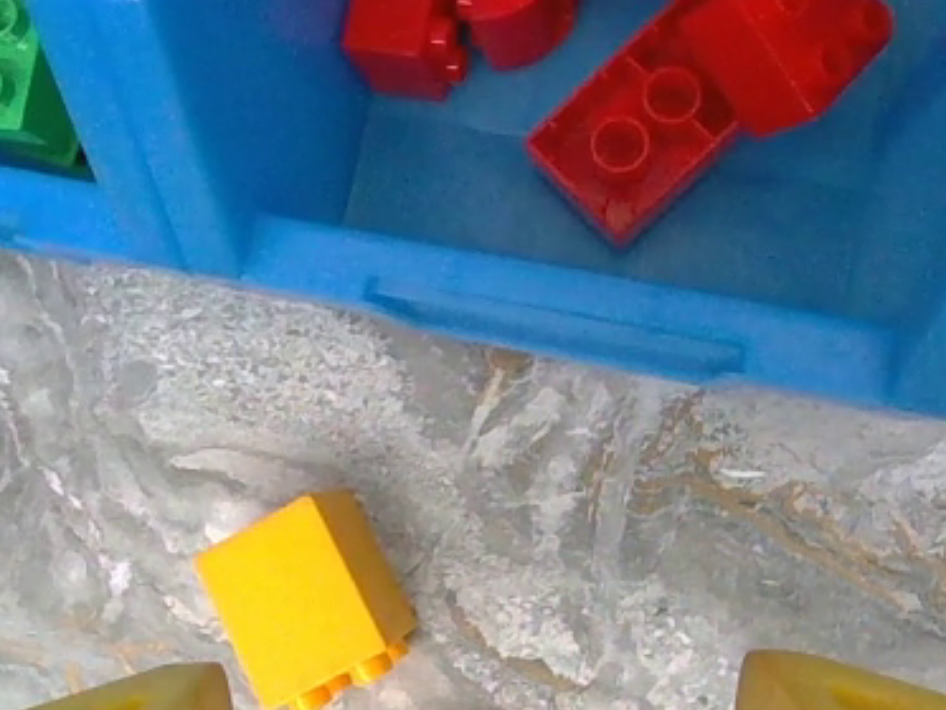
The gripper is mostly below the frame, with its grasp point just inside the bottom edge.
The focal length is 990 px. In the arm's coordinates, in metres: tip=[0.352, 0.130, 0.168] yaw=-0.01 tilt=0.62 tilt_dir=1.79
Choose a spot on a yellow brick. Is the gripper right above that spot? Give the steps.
Yellow brick: at (310, 602)
Spot straight below the gripper: (585, 574)
Gap right in the image ~ -0.058 m
Gap up in the image ~ -0.003 m
Image right, in the arm's axes = (cos(yaw), sin(yaw)) = (cos(-0.01), sin(-0.01)) = (1.000, -0.010)
Image up, in the arm's axes = (-sin(yaw), cos(yaw)) = (0.010, 1.000)
Move = gap right * image right + gap up * image up = -0.058 * (1.000, -0.010) + (-0.003) * (0.010, 1.000) = (-0.058, -0.002) m
New position = tip + move = (0.352, 0.130) + (-0.058, -0.002) = (0.294, 0.128) m
Distance to move = sqrt((-0.058)**2 + (-0.002)**2) = 0.058 m
Lined up (within 0.02 m)? 0.058 >= 0.02, so no
